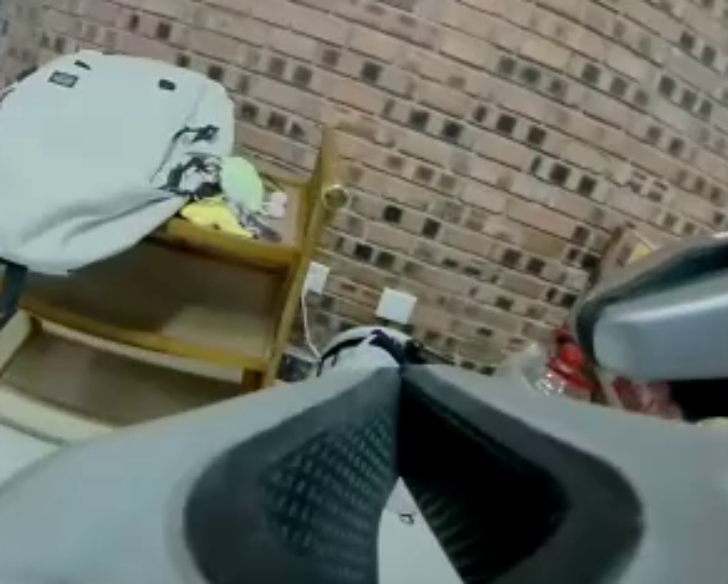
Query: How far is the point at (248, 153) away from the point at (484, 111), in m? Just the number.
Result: 0.573
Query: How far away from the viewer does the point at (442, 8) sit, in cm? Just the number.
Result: 62.3
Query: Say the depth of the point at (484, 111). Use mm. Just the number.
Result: 727
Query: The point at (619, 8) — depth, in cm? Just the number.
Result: 55.2
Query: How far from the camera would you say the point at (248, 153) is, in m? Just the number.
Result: 0.856
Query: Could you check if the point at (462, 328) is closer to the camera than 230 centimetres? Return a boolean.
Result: true
